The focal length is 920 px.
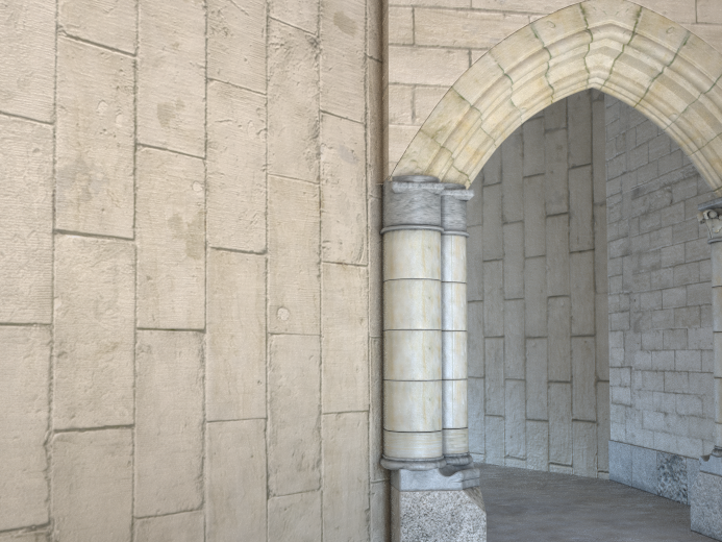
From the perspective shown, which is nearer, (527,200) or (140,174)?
(140,174)

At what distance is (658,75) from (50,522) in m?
3.50

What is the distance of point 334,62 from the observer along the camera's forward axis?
14.0 feet

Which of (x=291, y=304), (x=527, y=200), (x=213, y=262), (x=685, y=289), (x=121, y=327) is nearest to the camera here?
(x=121, y=327)

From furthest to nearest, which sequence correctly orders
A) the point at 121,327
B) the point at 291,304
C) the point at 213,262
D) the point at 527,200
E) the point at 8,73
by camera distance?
the point at 527,200 > the point at 291,304 > the point at 213,262 > the point at 121,327 > the point at 8,73

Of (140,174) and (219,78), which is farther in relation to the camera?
(219,78)

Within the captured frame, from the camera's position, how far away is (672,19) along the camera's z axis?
15.0 ft

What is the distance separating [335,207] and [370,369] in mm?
775

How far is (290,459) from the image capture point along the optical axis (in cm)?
389

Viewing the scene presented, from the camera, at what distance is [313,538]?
3.97 meters

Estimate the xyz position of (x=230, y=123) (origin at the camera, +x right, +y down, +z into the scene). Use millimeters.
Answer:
(-526, -595, 3759)

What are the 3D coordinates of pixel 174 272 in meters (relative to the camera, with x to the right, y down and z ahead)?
(-0.70, 0.01, 3.49)

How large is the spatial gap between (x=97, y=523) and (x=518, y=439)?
5.09 metres

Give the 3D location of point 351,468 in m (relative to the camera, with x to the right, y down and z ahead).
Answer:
(-0.04, 0.90, 4.18)

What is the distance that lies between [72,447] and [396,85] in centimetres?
223

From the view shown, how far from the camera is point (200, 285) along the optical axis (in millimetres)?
3585

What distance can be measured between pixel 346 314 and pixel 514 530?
1.65 metres

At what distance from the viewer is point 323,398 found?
13.4 ft

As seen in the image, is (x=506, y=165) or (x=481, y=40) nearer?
(x=481, y=40)

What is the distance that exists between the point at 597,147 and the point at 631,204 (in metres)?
0.75

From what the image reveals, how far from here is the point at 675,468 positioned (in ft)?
19.3

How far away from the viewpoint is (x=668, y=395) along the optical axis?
6032 millimetres

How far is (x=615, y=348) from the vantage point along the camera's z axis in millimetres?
6893
